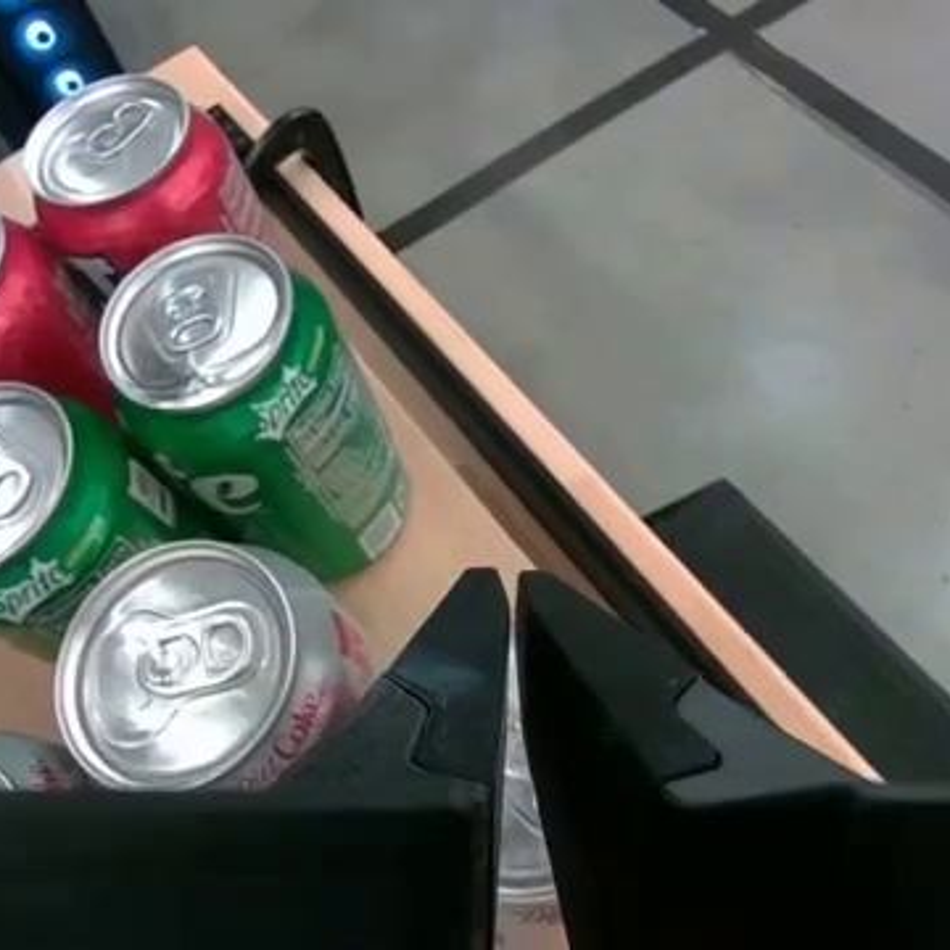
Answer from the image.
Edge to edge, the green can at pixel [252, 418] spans 0.059 m.
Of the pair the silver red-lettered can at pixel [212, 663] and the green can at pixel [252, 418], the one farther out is the green can.
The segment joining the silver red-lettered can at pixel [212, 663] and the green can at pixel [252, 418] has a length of 0.063 m.
